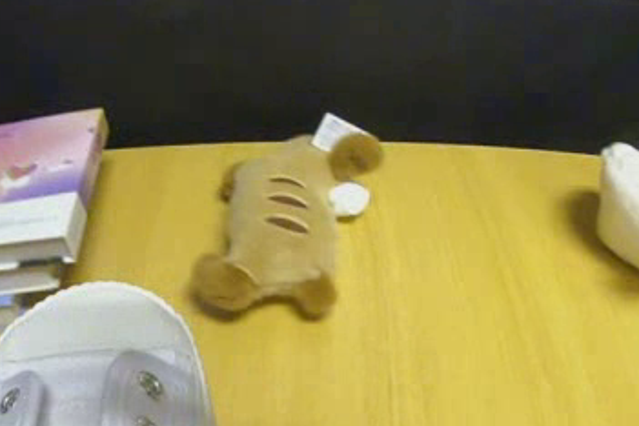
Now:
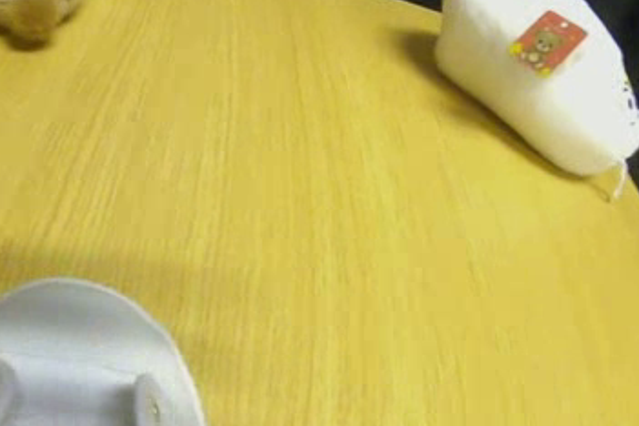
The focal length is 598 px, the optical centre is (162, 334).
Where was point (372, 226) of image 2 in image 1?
[584, 425]
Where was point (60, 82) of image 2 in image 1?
[352, 349]
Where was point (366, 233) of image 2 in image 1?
out of view
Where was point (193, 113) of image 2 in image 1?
[454, 356]
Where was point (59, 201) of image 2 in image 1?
out of view
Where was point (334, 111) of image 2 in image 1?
[541, 324]
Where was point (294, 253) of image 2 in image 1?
out of view
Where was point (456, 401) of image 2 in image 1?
out of view
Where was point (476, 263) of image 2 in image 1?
out of view
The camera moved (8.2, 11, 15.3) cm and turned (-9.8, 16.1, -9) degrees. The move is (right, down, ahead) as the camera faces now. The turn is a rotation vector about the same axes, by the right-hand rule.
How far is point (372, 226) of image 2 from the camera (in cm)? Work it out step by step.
Match in image 1: (584, 425)
Lens distortion: too large to triangulate
Estimated depth ≈ 28.2 cm
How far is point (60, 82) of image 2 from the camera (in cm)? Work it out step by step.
Match in image 1: (352, 349)
Lens distortion: too large to triangulate
Estimated depth ≈ 31.4 cm
